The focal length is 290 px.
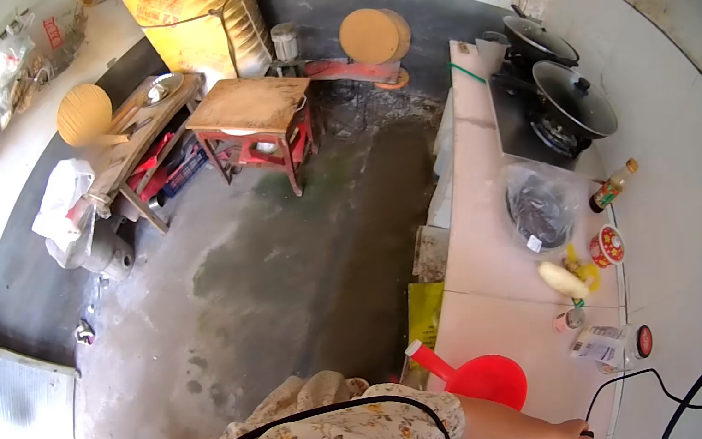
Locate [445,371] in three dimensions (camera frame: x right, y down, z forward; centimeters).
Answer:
(18.0, 29.2, 46.9)

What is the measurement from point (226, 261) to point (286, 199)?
1.672ft

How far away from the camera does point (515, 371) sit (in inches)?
16.92

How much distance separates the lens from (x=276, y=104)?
1217mm

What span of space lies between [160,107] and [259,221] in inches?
34.27

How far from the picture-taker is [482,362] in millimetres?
458

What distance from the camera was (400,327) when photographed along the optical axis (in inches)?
49.94

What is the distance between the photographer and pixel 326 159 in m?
1.801

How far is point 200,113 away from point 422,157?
1.312 meters

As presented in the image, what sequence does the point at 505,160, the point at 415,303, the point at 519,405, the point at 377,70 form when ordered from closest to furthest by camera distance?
1. the point at 519,405
2. the point at 505,160
3. the point at 415,303
4. the point at 377,70

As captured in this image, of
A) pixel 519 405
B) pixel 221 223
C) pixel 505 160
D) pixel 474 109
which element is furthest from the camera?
pixel 221 223

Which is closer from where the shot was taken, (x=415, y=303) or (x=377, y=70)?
(x=415, y=303)

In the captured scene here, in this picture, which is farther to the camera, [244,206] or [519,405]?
[244,206]

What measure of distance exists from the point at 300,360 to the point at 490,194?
1119 millimetres

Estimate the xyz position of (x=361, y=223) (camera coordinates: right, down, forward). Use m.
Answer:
(0.059, 0.020, 1.578)

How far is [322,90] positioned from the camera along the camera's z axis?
203.4 cm

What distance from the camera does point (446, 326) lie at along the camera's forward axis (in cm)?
58.3

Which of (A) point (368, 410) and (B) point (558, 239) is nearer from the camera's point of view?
(A) point (368, 410)

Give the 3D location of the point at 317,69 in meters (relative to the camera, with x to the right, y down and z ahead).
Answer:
(-0.234, -1.057, 1.817)

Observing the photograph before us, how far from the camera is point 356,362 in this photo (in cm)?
121.0

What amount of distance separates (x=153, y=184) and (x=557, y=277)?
6.135 feet

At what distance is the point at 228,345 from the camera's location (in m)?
1.261

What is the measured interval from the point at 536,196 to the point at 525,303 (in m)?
0.251
